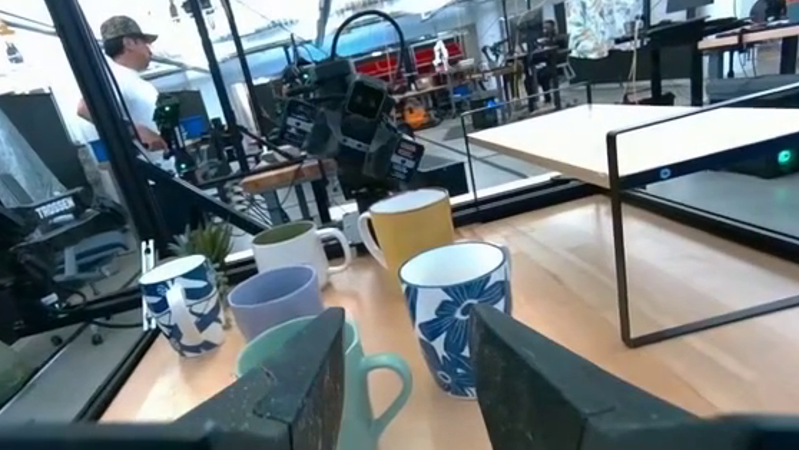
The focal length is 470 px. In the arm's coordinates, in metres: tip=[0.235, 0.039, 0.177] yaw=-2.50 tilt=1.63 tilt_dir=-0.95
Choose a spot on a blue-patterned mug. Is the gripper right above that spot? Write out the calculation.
Blue-patterned mug: at (447, 287)
Spot straight below the gripper: below the picture
Offset right in the picture ≈ 0.031 m
Offset up in the picture ≈ 0.210 m
Picture right, in the arm's axes = (cos(yaw), sin(yaw)) = (cos(-2.50), sin(-2.50)) = (-0.801, -0.598)
Picture up, in the arm's axes = (-sin(yaw), cos(yaw)) = (0.598, -0.801)
Move = offset right × picture right + offset up × picture up = 0.031 × (-0.801, -0.598) + 0.210 × (0.598, -0.801) = (0.101, -0.187) m
Target = tip + move = (0.235, 0.039) + (0.101, -0.187) = (0.336, -0.148) m
Length of the move = √(0.101² + (-0.187)²) = 0.213 m
Lined up (within 0.02 m)? 0.213 ≥ 0.02, so no
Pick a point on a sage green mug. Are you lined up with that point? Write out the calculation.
Sage green mug: at (361, 430)
Spot straight below the gripper: below the picture
Offset right in the picture ≈ -0.050 m
Offset up in the picture ≈ 0.170 m
Picture right, in the arm's axes = (cos(yaw), sin(yaw)) = (cos(-2.50), sin(-2.50)) = (-0.801, -0.598)
Picture up, in the arm's axes = (-sin(yaw), cos(yaw)) = (0.598, -0.801)
Move = offset right × picture right + offset up × picture up = -0.050 × (-0.801, -0.598) + 0.170 × (0.598, -0.801) = (0.142, -0.106) m
Target = tip + move = (0.235, 0.039) + (0.142, -0.106) = (0.377, -0.067) m
Length of the move = √(0.142² + (-0.106)²) = 0.177 m
Lined up (within 0.02 m)? 0.177 ≥ 0.02, so no
